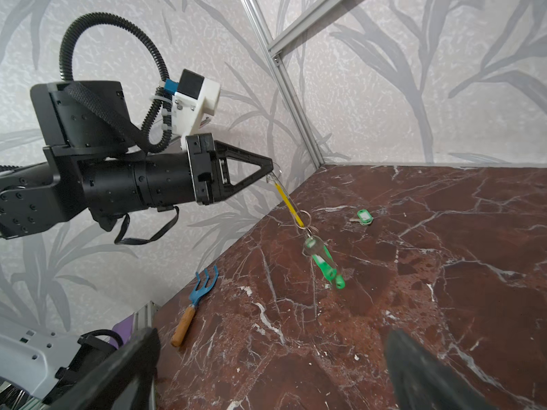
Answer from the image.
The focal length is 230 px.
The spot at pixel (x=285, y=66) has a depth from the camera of 75.9 centimetres.
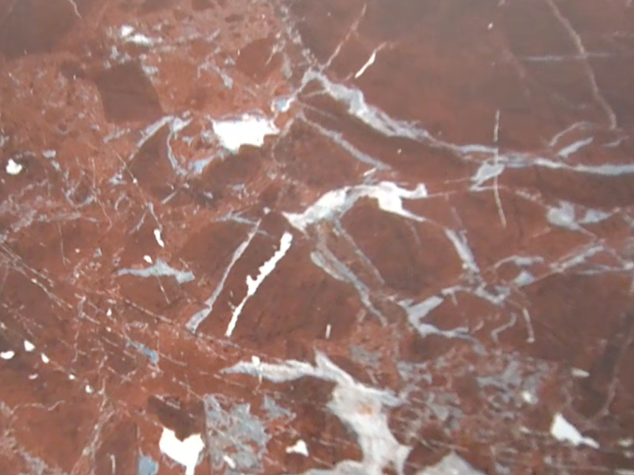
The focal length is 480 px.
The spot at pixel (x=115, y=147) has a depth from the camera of 15.6 centimetres.
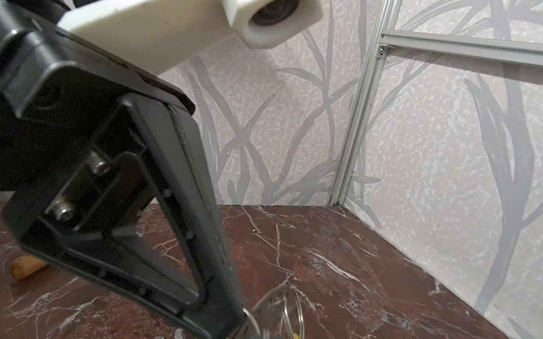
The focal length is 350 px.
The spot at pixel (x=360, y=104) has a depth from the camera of 87.4 centimetres.
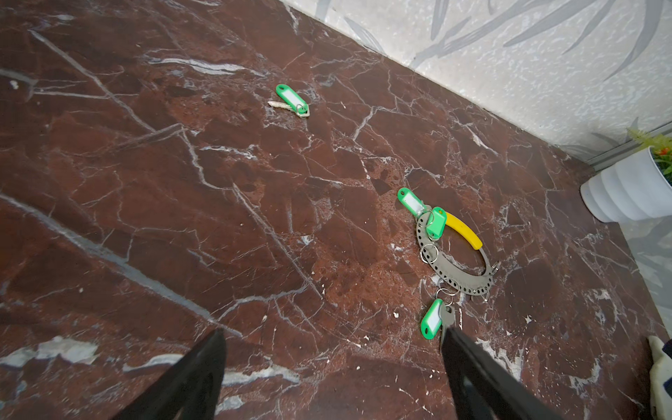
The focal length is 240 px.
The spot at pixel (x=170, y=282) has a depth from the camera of 19.3 centimetres.
